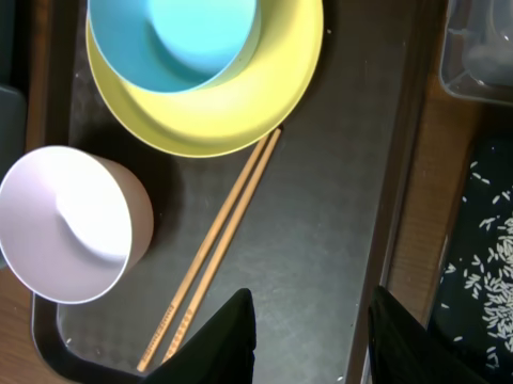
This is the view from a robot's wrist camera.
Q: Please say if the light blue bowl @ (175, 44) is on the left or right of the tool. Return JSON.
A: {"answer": "left"}
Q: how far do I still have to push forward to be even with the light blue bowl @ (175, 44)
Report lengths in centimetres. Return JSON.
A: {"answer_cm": 22.4}
